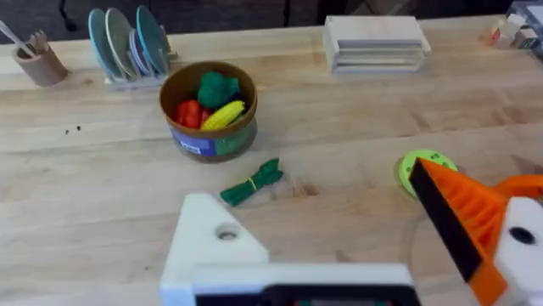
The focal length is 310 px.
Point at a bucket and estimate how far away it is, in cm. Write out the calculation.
Location: (209, 145)
Opposite edges: (208, 61), (208, 161)
Span in pixels = 161 − 61 = 100 px
True span ≈ 15.5 cm
Distance from the camera = focal length × true span / span in pixels = 310 × 15.5 / 100 = 48.0 cm
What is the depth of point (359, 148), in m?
0.52
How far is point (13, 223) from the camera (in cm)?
43.4
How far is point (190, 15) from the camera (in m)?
2.11
